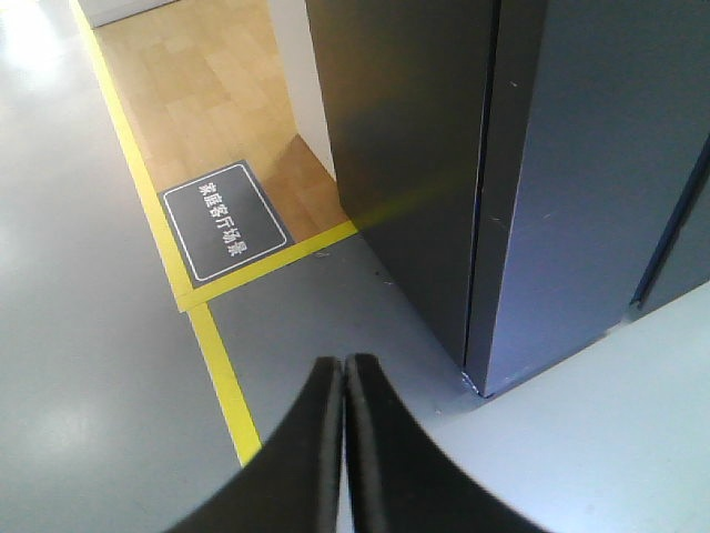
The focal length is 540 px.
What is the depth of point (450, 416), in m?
1.115
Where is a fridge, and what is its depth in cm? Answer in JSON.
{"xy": [577, 189], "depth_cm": 71.4}
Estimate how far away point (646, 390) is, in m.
1.096
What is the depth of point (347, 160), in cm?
121.2
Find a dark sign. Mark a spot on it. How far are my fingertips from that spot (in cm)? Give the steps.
Where the fingertips would meet: at (345, 390), depth: about 12.0 cm
Dark sign: at (223, 222), depth: about 150.7 cm
Ahead = object depth - fingertip depth = 150.7 - 12.0 = 138.7 cm
Right of the fingertips: about -33.9 cm
Down from the fingertips: about -12.2 cm
Distance = sqrt(ahead^2 + right^2 + down^2) = sqrt(138.7^2 + (-33.9)^2 + (-12.2)^2) = 143.3 cm
